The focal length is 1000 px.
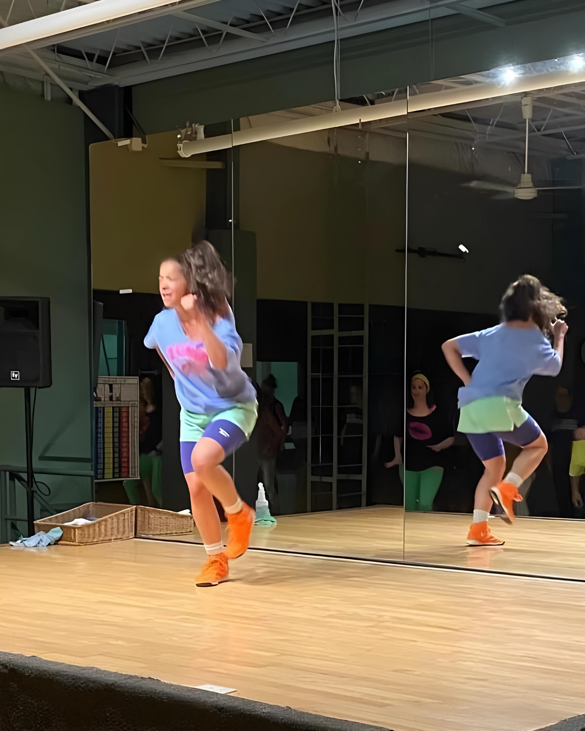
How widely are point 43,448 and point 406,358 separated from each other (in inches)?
141

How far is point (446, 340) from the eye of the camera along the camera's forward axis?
546 centimetres

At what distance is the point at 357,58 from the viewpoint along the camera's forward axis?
6734mm

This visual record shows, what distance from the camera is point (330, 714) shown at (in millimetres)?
2746

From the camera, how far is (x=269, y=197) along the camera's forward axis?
6.11m

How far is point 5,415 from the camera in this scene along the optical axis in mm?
7648

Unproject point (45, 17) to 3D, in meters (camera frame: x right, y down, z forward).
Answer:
(-1.56, -2.19, 6.28)

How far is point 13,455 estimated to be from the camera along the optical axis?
25.2 ft

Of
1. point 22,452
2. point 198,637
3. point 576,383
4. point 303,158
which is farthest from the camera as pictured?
point 22,452

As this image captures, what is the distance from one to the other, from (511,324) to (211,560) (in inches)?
78.4

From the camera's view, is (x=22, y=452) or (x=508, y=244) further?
(x=22, y=452)

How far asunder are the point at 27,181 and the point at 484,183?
4.00 m

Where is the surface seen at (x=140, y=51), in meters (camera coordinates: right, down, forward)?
(-1.17, -2.42, 7.71)

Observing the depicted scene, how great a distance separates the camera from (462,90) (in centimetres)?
538

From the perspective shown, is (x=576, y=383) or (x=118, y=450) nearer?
(x=576, y=383)

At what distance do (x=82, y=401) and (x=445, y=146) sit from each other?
3918mm

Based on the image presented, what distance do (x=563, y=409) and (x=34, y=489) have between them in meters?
4.45

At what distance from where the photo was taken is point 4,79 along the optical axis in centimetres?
762

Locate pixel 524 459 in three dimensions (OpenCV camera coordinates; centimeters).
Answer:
(120, 49, 516)

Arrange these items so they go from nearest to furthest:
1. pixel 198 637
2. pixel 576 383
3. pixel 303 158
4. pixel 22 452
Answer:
pixel 198 637
pixel 576 383
pixel 303 158
pixel 22 452

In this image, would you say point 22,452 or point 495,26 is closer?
point 495,26

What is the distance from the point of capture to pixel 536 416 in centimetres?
512

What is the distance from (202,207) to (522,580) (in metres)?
3.02
